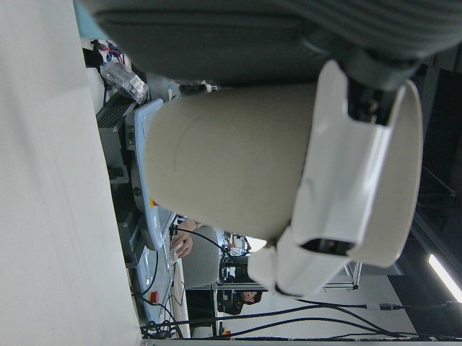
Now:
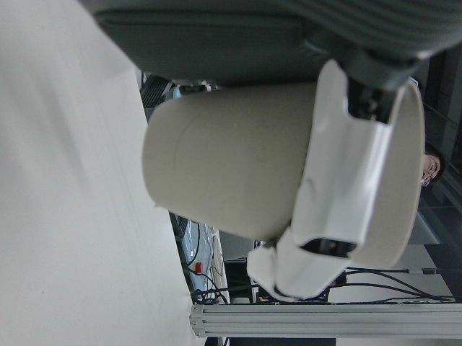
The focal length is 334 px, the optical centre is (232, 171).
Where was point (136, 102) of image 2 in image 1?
[89, 122]
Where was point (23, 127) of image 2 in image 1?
out of view
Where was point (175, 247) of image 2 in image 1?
[124, 276]
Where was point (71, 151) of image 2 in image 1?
[0, 170]
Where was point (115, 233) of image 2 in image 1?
[50, 262]
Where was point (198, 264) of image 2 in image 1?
[154, 294]
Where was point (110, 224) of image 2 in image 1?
[45, 251]
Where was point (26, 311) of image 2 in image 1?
out of view
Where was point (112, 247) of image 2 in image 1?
[44, 277]
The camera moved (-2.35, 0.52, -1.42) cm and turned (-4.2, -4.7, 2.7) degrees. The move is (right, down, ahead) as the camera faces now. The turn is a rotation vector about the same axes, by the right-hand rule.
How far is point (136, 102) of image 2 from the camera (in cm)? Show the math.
Same point in image 1: (89, 122)
Lens distortion: small
Corrected for the turn = (89, 122) rotated by (4.2, 4.7, -2.7) degrees = (116, 105)
Parallax in x = 116 - 136 = -20 px
Pixels from centre = 116 - 232 = -116 px
Depth = (focal length * move right - pixels from centre * move ahead) / parallax = (334 * (-2.35) - (-116) * (-1.42)) / (-20) = (-784.9 - 164.72) / (-20) = -949.62 / (-20) = 47.5 cm
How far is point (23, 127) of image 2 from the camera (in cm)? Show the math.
Same point in image 1: out of view, so can't triangulate
Estimated depth: about 26.1 cm
